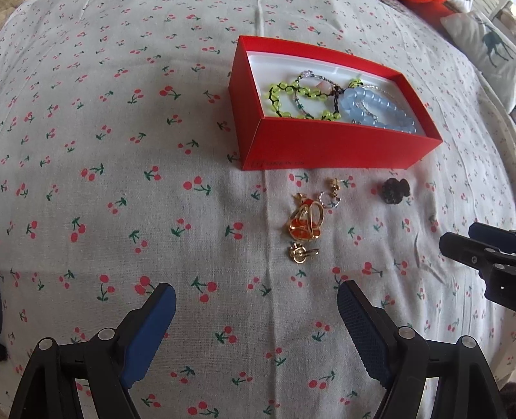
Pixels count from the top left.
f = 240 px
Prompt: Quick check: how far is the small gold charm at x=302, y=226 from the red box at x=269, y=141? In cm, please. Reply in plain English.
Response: Straight-line distance, the small gold charm at x=302, y=226 to the red box at x=269, y=141: 6.2 centimeters.

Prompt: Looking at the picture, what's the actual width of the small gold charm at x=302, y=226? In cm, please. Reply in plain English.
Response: In reality, the small gold charm at x=302, y=226 is 2.4 centimeters wide.

